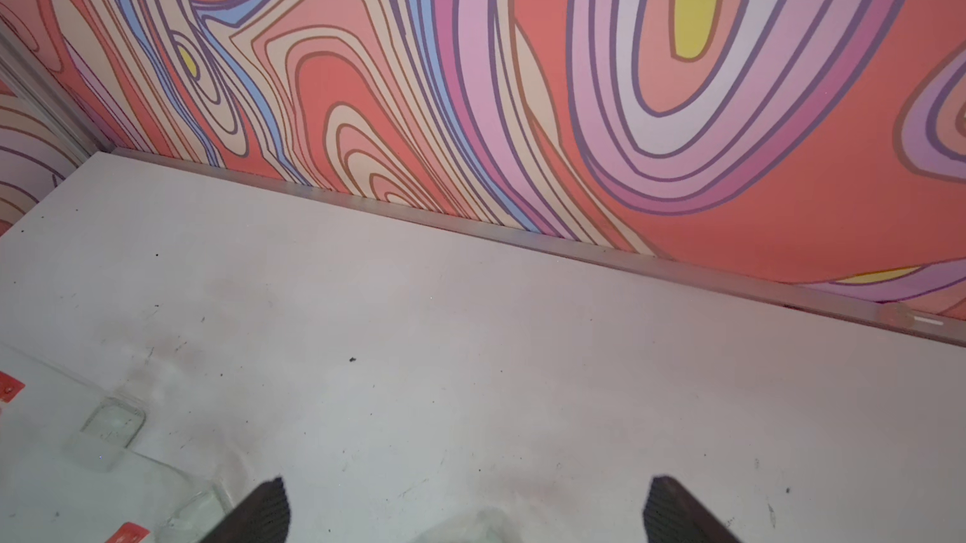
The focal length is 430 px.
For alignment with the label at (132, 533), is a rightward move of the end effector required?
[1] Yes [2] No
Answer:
2
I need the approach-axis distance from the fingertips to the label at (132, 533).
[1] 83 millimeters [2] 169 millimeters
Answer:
1
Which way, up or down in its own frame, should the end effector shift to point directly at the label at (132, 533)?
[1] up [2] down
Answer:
2
